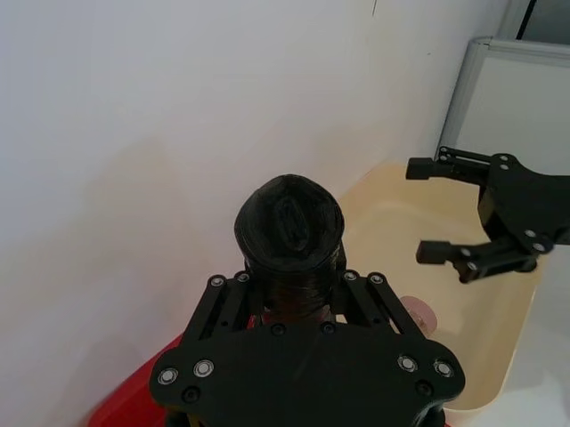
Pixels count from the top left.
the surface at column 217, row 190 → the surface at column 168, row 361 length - 19.9 centimetres.
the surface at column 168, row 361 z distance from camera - 11.1 centimetres.
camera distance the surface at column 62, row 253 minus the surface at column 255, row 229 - 6.0 centimetres.
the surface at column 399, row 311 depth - 14.1 centimetres.
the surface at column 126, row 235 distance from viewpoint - 23.9 centimetres.
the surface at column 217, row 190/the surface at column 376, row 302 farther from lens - The surface at column 217, row 190.
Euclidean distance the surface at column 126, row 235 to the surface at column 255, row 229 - 13.4 centimetres.
